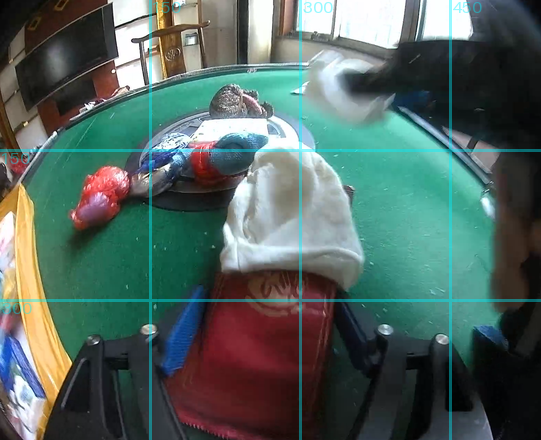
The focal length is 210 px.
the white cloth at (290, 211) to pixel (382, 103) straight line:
7.8cm
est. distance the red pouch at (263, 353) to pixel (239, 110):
24.1cm
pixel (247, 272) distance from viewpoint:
10.1cm
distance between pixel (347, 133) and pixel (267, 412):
32.4cm
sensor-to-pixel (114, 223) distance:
16.7cm
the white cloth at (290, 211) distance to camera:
11.3cm
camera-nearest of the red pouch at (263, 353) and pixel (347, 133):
the red pouch at (263, 353)
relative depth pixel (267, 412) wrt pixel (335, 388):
-2.7cm
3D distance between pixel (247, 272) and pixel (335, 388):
9.1cm
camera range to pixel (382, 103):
8.8cm
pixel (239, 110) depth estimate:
22.7cm
